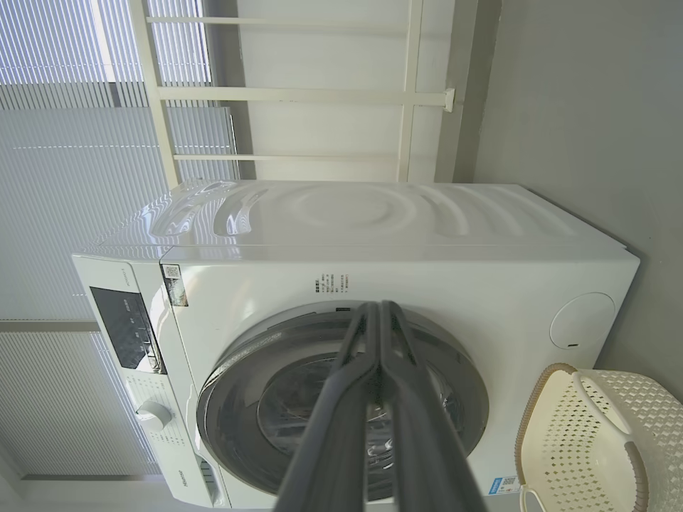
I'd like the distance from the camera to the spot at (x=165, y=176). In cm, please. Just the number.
121.7
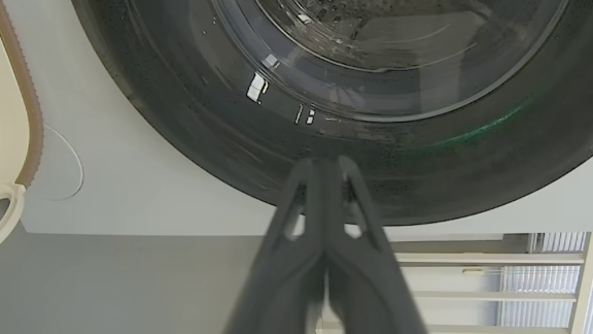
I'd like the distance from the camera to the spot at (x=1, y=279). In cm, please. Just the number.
62.2
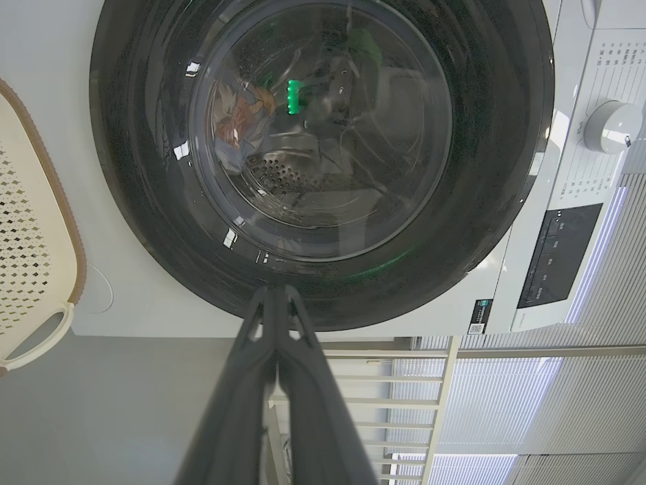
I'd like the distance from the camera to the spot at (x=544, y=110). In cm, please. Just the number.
32.6
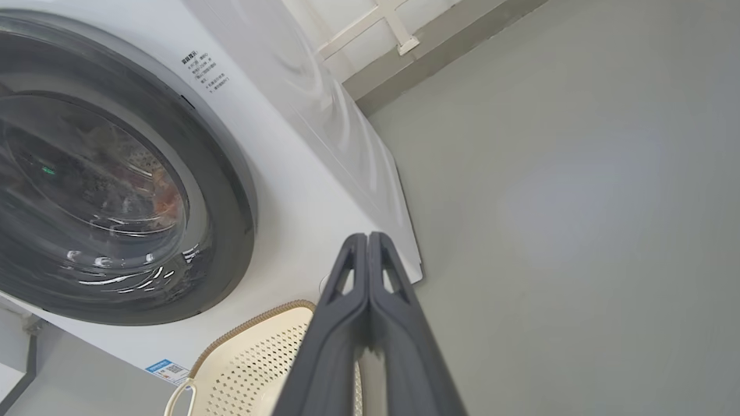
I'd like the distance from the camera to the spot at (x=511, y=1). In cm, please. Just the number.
109.3
